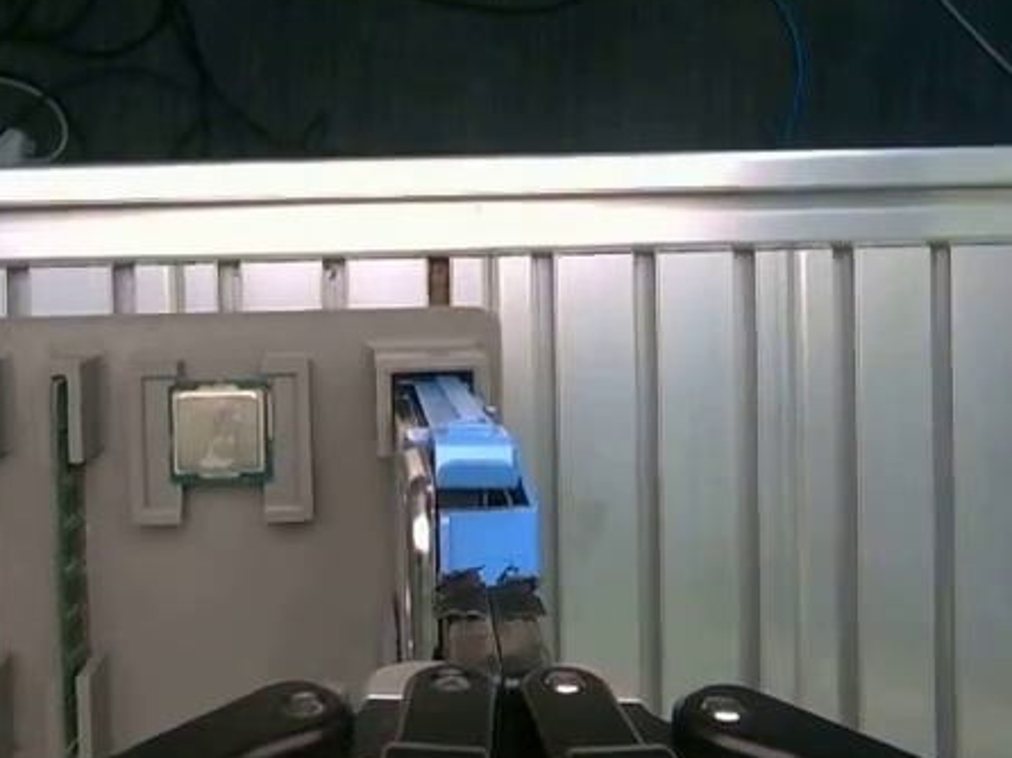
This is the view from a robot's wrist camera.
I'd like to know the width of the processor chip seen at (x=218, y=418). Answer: approximately 0.033m
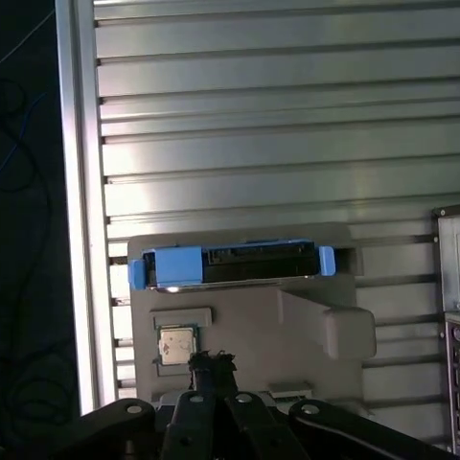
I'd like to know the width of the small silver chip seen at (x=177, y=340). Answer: approximately 0.033m
